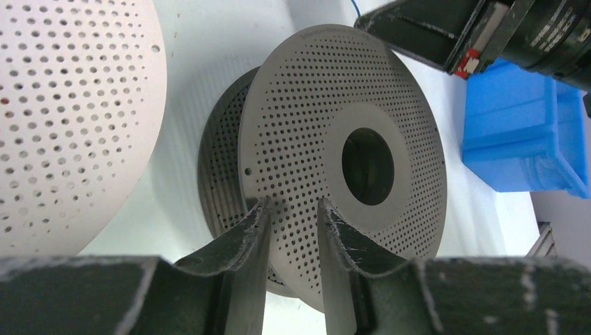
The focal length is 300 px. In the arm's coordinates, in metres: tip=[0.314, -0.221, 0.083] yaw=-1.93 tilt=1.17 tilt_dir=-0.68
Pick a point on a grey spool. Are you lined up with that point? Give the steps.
Grey spool: pixel (341, 142)
Where the gripper would land if lowered vertically: (281, 207)
Offset right in the image: about 0.044 m
Offset up in the image: about 0.042 m
Image right, in the arm's axes = (cos(yaw), sin(yaw)) = (cos(-1.93), sin(-1.93)) = (-0.352, -0.936)
Image up, in the arm's axes = (-sin(yaw), cos(yaw)) = (0.936, -0.352)
Move = offset right * image right + offset up * image up = 0.044 * (-0.352, -0.936) + 0.042 * (0.936, -0.352) = (0.024, -0.056) m
New position = tip + move = (0.314, -0.221) + (0.024, -0.056) = (0.338, -0.277) m
Length of the move = sqrt(0.024^2 + (-0.056)^2) = 0.061 m
Lined up (within 0.02 m)? 0.061 >= 0.02, so no
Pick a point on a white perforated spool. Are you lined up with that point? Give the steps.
White perforated spool: pixel (83, 59)
Where the gripper would land if lowered vertically: (281, 207)
Offset right in the image: about -0.092 m
Offset up in the image: about 0.053 m
Image right, in the arm's axes = (cos(yaw), sin(yaw)) = (cos(-1.93), sin(-1.93)) = (-0.352, -0.936)
Image up, in the arm's axes = (-sin(yaw), cos(yaw)) = (0.936, -0.352)
Move = offset right * image right + offset up * image up = -0.092 * (-0.352, -0.936) + 0.053 * (0.936, -0.352) = (0.082, 0.067) m
New position = tip + move = (0.314, -0.221) + (0.082, 0.067) = (0.396, -0.154) m
Length of the move = sqrt(0.082^2 + 0.067^2) = 0.106 m
Lined up (within 0.02 m)? 0.106 >= 0.02, so no
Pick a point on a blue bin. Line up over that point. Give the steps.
Blue bin: pixel (524, 150)
Where the gripper would land if lowered vertically: (281, 207)
Offset right in the image: about 0.354 m
Offset up in the image: about 0.083 m
Image right, in the arm's axes = (cos(yaw), sin(yaw)) = (cos(-1.93), sin(-1.93)) = (-0.352, -0.936)
Image up, in the arm's axes = (-sin(yaw), cos(yaw)) = (0.936, -0.352)
Move = offset right * image right + offset up * image up = 0.354 * (-0.352, -0.936) + 0.083 * (0.936, -0.352) = (-0.047, -0.361) m
New position = tip + move = (0.314, -0.221) + (-0.047, -0.361) = (0.267, -0.582) m
Length of the move = sqrt((-0.047)^2 + (-0.361)^2) = 0.364 m
Lined up before the move (within 0.02 m)? 0.364 >= 0.02, so no
